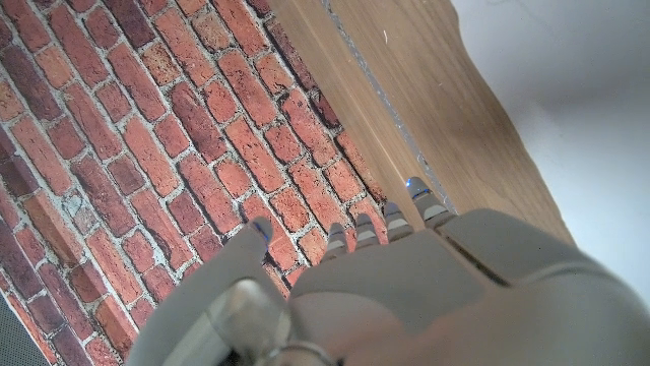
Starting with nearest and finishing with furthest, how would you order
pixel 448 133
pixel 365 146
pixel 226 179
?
pixel 448 133 < pixel 365 146 < pixel 226 179

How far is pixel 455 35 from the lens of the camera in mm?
140

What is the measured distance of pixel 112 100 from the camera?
0.528m

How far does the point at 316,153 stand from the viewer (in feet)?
1.744

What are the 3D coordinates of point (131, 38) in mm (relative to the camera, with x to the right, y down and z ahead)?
(-439, -323, 527)

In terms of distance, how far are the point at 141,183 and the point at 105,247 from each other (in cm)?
16.2

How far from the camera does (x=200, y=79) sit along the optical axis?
0.528 meters

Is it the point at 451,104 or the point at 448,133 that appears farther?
the point at 448,133

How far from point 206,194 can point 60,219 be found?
1.152ft

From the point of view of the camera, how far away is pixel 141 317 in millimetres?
526

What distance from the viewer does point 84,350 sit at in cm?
52.8

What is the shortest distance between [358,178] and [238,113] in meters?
0.315

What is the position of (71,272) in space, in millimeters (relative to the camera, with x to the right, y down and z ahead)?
(-578, 179, 526)

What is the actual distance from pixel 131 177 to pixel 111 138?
9.6 centimetres

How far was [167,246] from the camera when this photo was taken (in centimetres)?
52.7

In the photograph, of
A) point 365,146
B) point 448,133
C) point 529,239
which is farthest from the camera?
point 365,146

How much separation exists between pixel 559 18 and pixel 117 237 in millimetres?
738

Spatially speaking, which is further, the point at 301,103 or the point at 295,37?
the point at 301,103

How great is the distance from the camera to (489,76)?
0.134m

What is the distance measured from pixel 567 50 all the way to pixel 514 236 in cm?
9.1

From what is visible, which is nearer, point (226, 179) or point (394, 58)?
point (394, 58)

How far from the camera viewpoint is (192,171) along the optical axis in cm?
52.6

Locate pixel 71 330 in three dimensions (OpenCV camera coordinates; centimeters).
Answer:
(-58.2, 30.5, 53.0)
